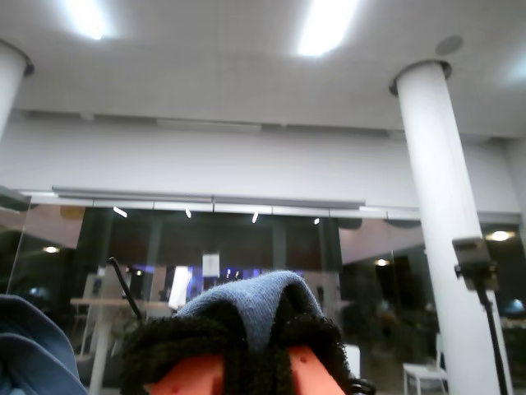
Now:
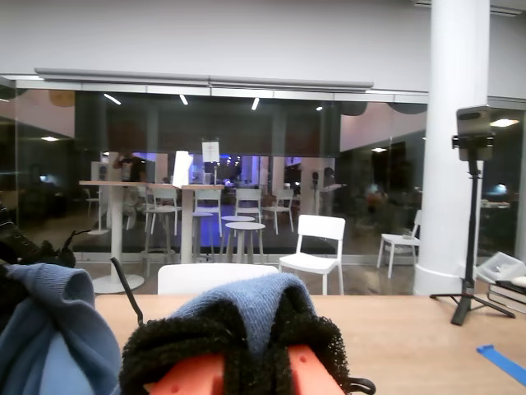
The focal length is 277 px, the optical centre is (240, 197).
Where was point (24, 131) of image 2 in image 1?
[27, 242]
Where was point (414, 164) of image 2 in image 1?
[421, 280]
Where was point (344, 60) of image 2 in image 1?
[335, 181]
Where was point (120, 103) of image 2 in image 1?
[126, 215]
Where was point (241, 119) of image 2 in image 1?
[242, 231]
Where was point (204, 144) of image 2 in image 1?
[204, 257]
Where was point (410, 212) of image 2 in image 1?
[429, 336]
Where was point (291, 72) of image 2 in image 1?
[287, 191]
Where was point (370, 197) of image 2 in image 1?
[382, 315]
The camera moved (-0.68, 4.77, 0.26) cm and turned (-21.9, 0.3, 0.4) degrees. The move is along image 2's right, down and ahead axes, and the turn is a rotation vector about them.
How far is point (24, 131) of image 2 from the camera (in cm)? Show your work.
In image 1: (27, 242)
Lens distortion: small
Corrected for the turn = (27, 242) rotated by (21.9, -0.3, -0.4) degrees = (22, 136)
Parallax in y = 136 - 131 = 5 px, too small to triangulate
Depth ≈ 267.5 cm
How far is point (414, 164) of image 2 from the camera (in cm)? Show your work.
In image 1: (421, 280)
Lens distortion: small
Corrected for the turn = (421, 280) rotated by (21.9, -0.3, -0.4) degrees = (412, 170)
Parallax in y = 170 - 164 = 6 px, too small to triangulate
Depth ≈ 304.1 cm
